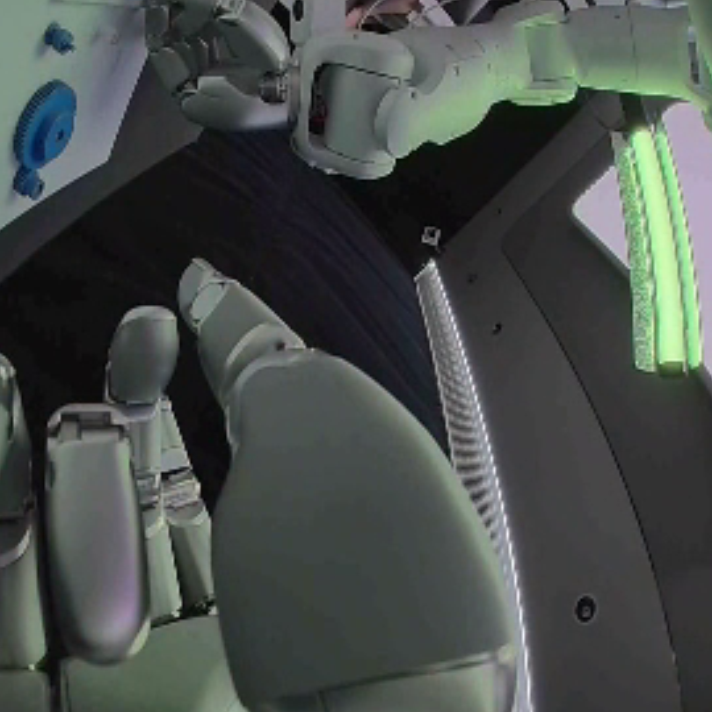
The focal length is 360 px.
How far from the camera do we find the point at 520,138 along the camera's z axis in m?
2.706

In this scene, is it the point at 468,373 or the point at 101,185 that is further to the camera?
the point at 468,373

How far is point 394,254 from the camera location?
3.144m

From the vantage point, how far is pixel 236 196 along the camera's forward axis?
58.07 inches

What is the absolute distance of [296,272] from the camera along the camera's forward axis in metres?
1.579

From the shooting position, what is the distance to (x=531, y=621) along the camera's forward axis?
49.04 inches

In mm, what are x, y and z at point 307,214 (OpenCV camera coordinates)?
(-259, -661, 2037)

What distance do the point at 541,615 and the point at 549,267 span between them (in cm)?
155.7

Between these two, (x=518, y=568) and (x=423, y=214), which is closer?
(x=518, y=568)

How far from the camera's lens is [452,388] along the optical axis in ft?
7.526

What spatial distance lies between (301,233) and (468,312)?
51.05 inches

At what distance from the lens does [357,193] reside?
3.000 m

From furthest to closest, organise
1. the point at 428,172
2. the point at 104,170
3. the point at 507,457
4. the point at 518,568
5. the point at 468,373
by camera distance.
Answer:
the point at 428,172 → the point at 468,373 → the point at 507,457 → the point at 518,568 → the point at 104,170

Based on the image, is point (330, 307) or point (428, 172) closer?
point (330, 307)

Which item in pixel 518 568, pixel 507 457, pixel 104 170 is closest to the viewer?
pixel 104 170

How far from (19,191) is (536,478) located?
6.113ft

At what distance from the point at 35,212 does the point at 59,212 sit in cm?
5.6

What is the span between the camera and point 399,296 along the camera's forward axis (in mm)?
2685

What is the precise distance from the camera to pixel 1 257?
22.6 centimetres

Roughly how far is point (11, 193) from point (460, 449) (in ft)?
6.761

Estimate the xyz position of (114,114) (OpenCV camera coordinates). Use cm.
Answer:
(-23.9, -22.1, 29.3)

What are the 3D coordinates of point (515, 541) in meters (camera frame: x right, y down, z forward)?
(0.752, 0.626, 1.488)

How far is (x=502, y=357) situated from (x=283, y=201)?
1424 mm
